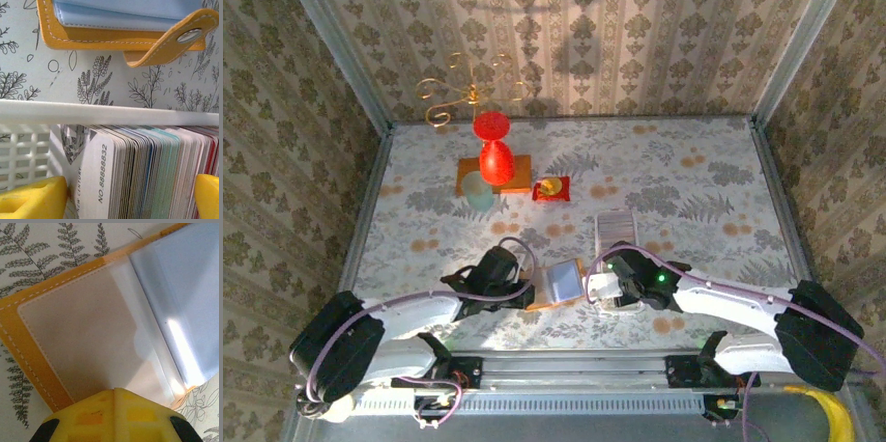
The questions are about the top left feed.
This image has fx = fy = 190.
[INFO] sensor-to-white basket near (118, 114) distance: 8 centimeters.
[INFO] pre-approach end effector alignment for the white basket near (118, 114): Left by 1 centimeter / up by 4 centimeters.
